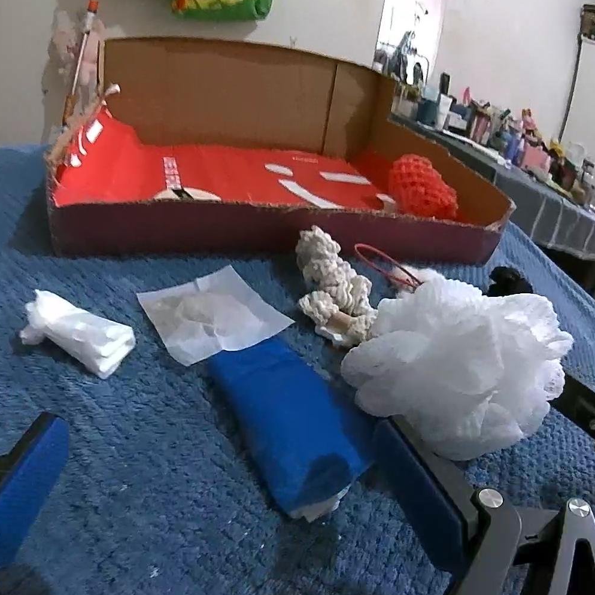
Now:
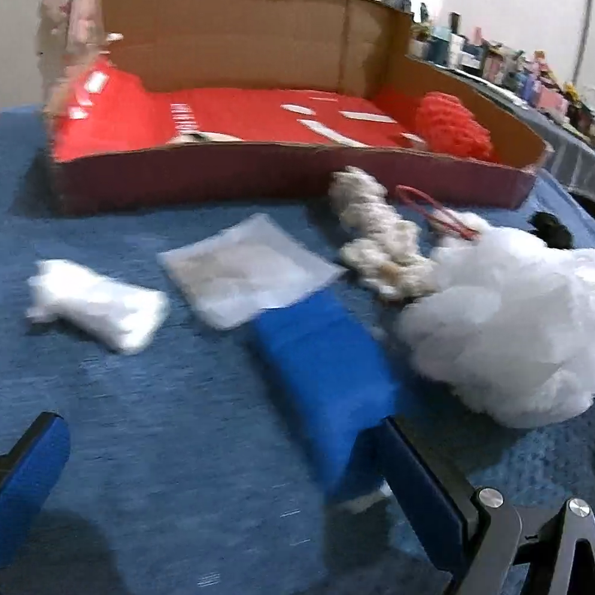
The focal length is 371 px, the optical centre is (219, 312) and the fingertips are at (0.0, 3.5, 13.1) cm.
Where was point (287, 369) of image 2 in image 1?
[241, 399]
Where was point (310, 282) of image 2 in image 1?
[267, 330]
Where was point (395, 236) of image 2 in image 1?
[350, 290]
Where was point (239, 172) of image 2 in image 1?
[213, 228]
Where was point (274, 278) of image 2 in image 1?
[235, 324]
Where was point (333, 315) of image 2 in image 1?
[285, 356]
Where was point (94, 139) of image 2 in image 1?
[87, 187]
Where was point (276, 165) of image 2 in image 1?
[248, 223]
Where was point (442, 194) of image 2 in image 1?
[406, 252]
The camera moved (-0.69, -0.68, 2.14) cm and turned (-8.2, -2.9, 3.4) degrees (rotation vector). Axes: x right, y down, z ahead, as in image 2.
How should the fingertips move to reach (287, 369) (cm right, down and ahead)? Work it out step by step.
Same point in image 1: (241, 399)
Lens distortion: small
Without the rotation = (241, 399) rotated by (8.2, 2.9, -3.4) degrees = (263, 343)
Shift in y = 343 - 369 = -26 px
Pixels from centre = 343 - 312 = 31 px
Depth = (focal length * move down - pixels from centre * move ahead) / shift = (371 * (-0.68) - 31 * 2.14) / (-26) = (-252.28 - 66.34) / (-26) = -318.62 / (-26) = 12.3 cm
Right of the camera = (x - centre x) * depth / focal length = (287 - 219) * 12.3 / 371 = 2.3 cm
Down from the camera = (y - centre y) * depth / focal length = (369 - 312) * 12.3 / 371 = 1.9 cm
Offset = (right, down, depth) - fingertips = (2.3, 1.9, 12.3) - (0.0, 3.5, 13.1) = (2.3, -1.6, -0.8) cm
Between the fingers? maybe
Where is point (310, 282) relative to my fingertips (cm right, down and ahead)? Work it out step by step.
Same point in image 1: (267, 330)
Lens distortion: too large to triangulate
Estimated depth ~ 15.0 cm
Right of the camera = (x - centre x) * depth / focal length = (310 - 219) * 15.0 / 371 = 3.7 cm
Down from the camera = (y - centre y) * depth / focal length = (282 - 312) * 15.0 / 371 = -1.2 cm
Offset = (right, down, depth) - fingertips = (3.7, -1.2, 15.0) - (0.0, 3.5, 13.1) = (3.7, -4.7, 1.9) cm
Between the fingers? no
